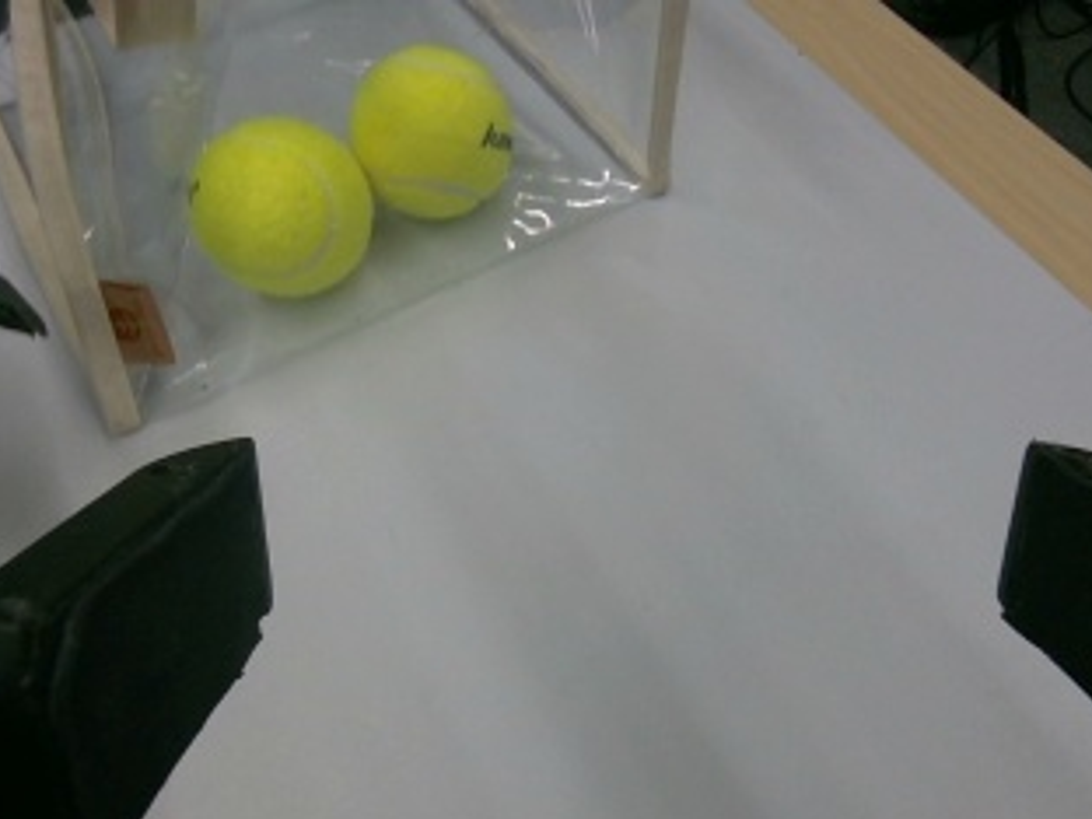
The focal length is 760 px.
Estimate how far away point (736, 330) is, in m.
0.31
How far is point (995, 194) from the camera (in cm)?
38.4
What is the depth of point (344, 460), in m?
0.28
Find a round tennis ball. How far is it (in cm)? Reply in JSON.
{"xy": [432, 113], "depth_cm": 28.9}
